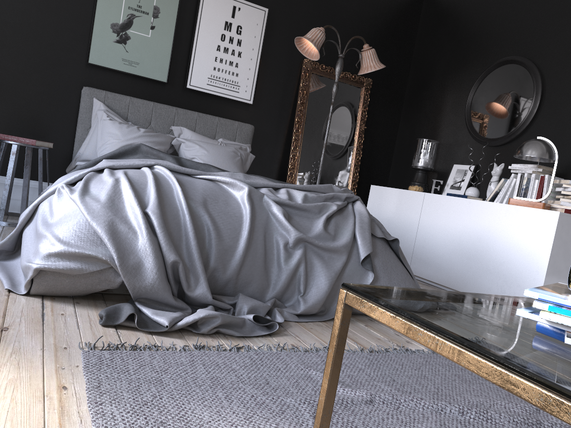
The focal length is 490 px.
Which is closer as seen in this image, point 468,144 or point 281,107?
point 468,144

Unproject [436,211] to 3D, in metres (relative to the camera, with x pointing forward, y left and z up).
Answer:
(4.84, -1.48, 0.12)

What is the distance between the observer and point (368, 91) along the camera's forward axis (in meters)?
6.20

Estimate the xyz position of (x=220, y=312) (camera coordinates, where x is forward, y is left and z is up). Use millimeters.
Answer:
(2479, 326, -444)

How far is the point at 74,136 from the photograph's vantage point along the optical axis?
4841 millimetres

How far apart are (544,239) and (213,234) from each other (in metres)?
2.65

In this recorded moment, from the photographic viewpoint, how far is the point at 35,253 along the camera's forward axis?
7.74ft

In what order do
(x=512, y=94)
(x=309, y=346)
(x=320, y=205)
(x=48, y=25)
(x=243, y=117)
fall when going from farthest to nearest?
(x=243, y=117) → (x=512, y=94) → (x=48, y=25) → (x=320, y=205) → (x=309, y=346)

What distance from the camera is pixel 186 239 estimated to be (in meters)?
2.52

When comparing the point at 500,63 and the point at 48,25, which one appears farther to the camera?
the point at 500,63

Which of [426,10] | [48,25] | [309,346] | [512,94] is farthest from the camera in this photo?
[426,10]

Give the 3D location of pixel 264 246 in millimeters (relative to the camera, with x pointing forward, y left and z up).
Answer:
(2800, 118, -126)

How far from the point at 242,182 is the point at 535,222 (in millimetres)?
2444

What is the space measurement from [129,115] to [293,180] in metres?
1.96

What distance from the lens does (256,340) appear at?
227 centimetres

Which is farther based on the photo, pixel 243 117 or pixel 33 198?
pixel 243 117

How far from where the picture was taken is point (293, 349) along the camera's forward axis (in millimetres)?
2212

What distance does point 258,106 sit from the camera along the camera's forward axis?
222 inches

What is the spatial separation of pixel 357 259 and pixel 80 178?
167 centimetres

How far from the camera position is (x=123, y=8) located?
4.81m

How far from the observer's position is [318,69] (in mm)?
5856

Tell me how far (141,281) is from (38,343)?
1.88ft

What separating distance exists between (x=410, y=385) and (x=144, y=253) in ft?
4.38
